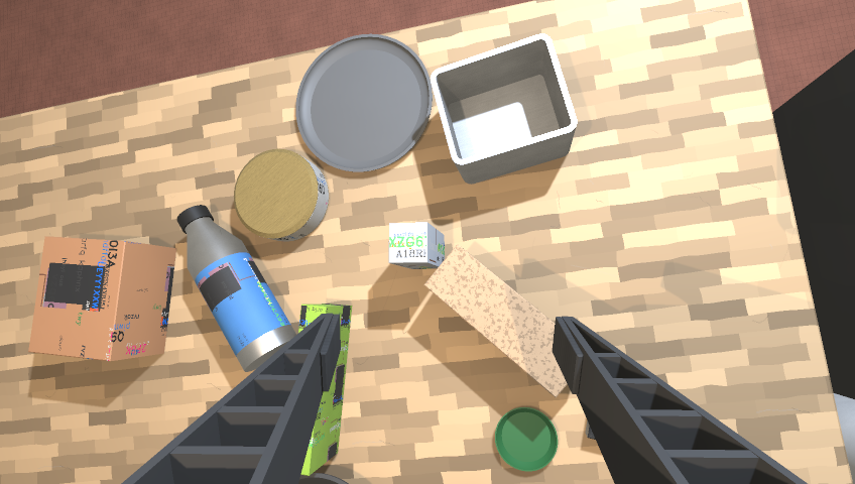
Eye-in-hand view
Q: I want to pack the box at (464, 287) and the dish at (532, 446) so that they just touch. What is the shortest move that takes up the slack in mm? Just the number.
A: 23
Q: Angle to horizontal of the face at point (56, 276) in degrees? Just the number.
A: 0
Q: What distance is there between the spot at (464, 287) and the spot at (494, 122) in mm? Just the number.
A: 165
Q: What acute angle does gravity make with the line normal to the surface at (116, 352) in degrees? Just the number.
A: 89
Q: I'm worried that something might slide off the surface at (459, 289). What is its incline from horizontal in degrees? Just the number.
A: 0
